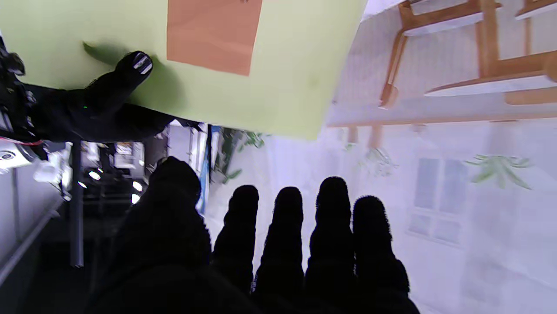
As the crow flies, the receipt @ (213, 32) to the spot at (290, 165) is 52 cm.
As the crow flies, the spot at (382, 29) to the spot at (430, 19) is 9 cm.
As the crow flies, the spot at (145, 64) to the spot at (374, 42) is 50 cm.
